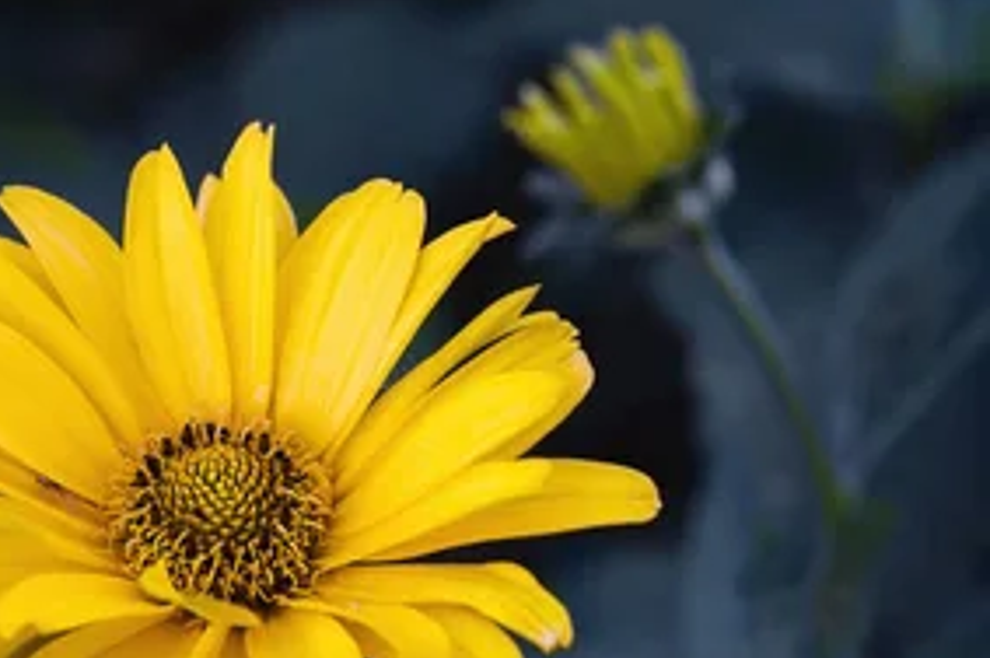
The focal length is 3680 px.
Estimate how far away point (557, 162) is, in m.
0.342
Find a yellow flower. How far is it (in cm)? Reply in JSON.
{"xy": [211, 470], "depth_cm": 30.5}
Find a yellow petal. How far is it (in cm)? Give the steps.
Position in the image: (533, 505)
Edges: (327, 561), (652, 481)
Size in pixels = √((652 - 327)² + (561 - 481)²) = 335 px
Real size ≈ 2.6 cm
Depth = focal length · real size / size in pixels = 3680 · 2.6 / 335 = 28.6 cm
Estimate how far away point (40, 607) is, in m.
0.268
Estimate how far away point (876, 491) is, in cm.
35.6
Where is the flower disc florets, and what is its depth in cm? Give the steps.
Position in the image: (225, 516)
Edges: (117, 495), (327, 530)
Size in pixels = √((327 - 117)² + (530 - 495)²) = 213 px
Real size ≈ 1.8 cm
Depth = focal length · real size / size in pixels = 3680 · 1.8 / 213 = 31.1 cm
